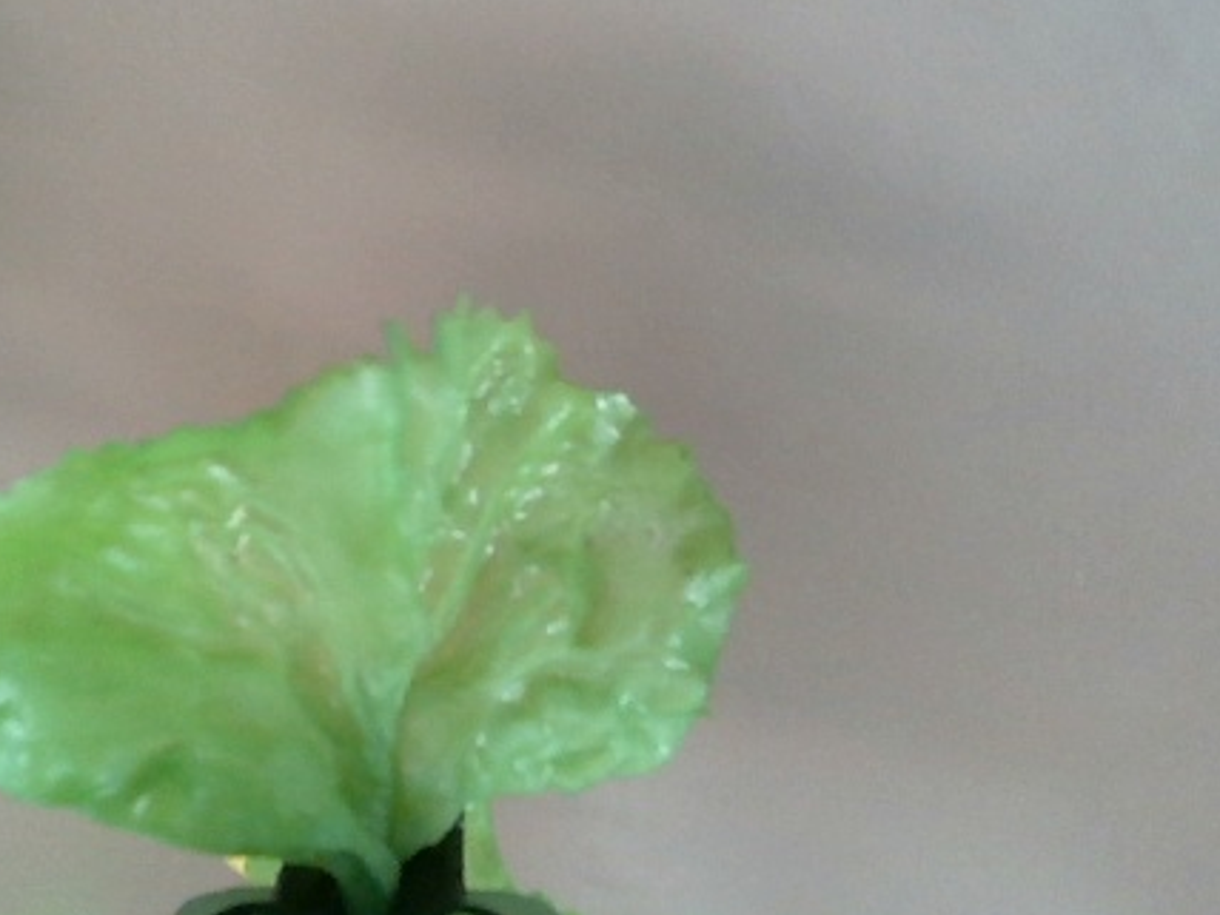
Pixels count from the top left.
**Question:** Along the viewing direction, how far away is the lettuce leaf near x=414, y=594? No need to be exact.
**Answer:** Around 14 centimetres.

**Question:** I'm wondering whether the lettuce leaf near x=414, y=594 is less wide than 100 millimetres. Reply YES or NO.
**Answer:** YES

